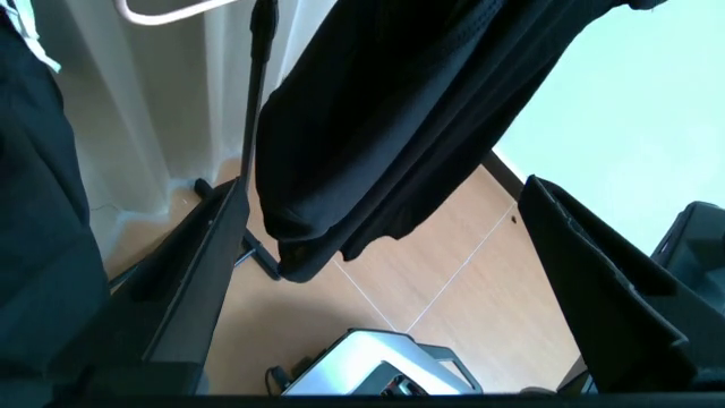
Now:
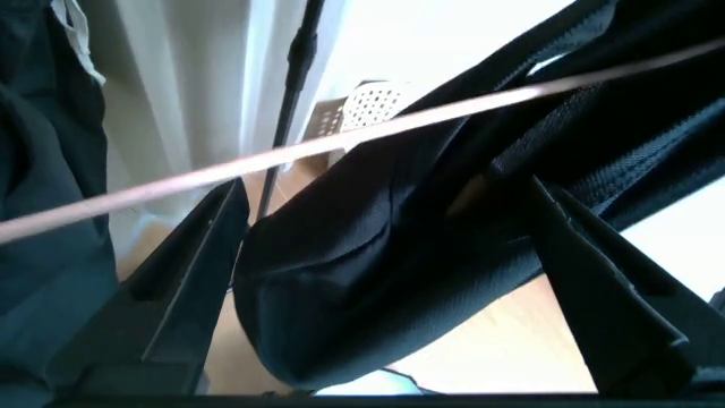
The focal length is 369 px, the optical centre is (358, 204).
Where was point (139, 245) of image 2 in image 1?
[121, 244]
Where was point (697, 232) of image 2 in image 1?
[661, 166]
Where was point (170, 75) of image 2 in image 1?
[127, 59]
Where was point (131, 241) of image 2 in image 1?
[113, 241]
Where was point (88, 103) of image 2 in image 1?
[47, 92]
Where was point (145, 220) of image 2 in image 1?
[122, 218]
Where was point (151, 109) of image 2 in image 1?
[112, 96]
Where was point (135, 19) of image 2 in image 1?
out of view
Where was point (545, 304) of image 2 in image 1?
[527, 251]
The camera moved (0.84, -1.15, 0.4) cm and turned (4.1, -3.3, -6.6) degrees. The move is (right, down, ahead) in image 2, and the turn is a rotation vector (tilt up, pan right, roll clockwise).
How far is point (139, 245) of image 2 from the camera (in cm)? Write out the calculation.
In image 1: (121, 244)
Lens distortion: small
Corrected for the turn = (121, 244) rotated by (-4.1, 3.3, 6.6) degrees = (144, 243)
Disparity in x = 144 − 139 = 5 px, too small to triangulate
Depth by eye ≈ 107.2 cm
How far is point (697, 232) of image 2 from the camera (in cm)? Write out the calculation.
In image 1: (661, 166)
Lens distortion: small
Corrected for the turn = (661, 166) rotated by (-4.1, 3.3, 6.6) degrees = (699, 229)
Disparity in y = 229 − 232 = -3 px, too small to triangulate
Depth by eye ≈ 107.6 cm
